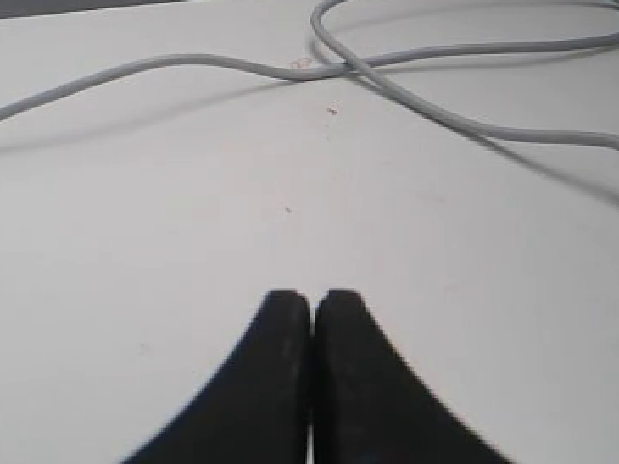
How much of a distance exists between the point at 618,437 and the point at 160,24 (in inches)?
17.33

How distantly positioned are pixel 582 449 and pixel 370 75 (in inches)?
10.96

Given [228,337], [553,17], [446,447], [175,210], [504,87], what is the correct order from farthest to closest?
[553,17], [504,87], [175,210], [228,337], [446,447]

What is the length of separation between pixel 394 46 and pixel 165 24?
0.176 meters

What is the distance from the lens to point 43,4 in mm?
938

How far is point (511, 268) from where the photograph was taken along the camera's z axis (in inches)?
15.14

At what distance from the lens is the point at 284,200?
0.436 m

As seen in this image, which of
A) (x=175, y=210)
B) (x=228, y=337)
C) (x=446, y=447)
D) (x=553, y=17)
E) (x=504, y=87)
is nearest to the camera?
(x=446, y=447)

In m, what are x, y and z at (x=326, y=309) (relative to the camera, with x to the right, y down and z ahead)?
(0.002, 0.010, 0.113)

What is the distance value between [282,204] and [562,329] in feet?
0.501

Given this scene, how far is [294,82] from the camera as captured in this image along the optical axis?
0.533 m

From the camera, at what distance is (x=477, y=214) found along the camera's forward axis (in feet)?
1.364

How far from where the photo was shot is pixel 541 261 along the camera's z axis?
38.6 centimetres

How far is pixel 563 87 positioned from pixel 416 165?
4.77 inches

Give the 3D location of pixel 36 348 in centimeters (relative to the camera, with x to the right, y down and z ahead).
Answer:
(-11.8, 5.0, 36.7)

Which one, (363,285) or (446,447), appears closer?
(446,447)

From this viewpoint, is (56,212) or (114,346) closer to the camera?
(114,346)

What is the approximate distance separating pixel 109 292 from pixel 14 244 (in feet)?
0.222

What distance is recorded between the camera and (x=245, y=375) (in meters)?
0.092

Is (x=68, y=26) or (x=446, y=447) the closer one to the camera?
(x=446, y=447)

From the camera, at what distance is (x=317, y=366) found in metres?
0.101

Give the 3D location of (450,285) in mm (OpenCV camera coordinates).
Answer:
(63, 24, 378)

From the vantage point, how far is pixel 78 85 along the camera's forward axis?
52.9 centimetres
